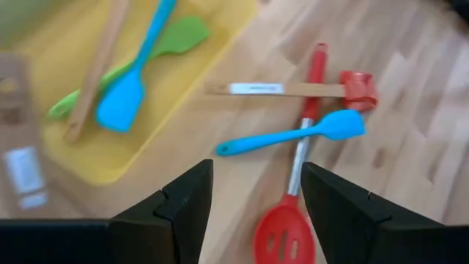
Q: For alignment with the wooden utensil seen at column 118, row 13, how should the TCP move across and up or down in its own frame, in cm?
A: left: 13.3 cm; up: 8.9 cm
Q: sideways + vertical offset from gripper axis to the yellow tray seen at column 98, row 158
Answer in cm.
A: left: 16.1 cm; down: 5.8 cm
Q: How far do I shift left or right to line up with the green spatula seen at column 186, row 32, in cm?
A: left: 7.6 cm
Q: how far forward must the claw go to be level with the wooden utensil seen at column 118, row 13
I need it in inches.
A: 6.9 in
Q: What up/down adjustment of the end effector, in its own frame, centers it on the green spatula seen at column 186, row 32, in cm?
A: up: 7.4 cm
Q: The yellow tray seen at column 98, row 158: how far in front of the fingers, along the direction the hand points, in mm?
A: 135 mm
